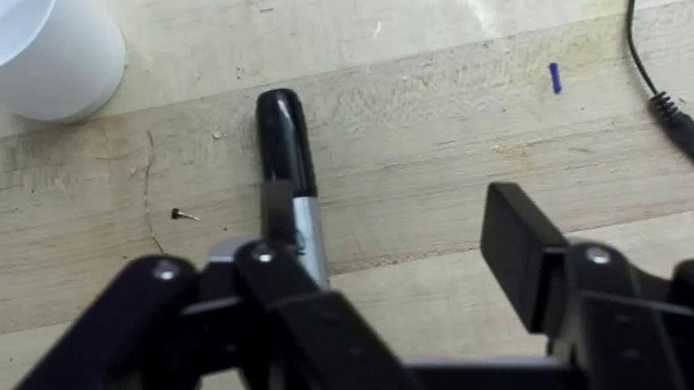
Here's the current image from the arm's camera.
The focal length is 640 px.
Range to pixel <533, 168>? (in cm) 29.1 centimeters.
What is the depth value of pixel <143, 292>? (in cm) It's about 10.7 centimeters away.
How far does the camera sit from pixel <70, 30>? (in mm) Estimated at 234 millimeters.
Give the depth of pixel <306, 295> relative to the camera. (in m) Around 0.107 meters.
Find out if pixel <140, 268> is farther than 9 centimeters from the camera Yes
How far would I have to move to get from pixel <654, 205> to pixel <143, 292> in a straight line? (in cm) Around 24.6 centimeters.
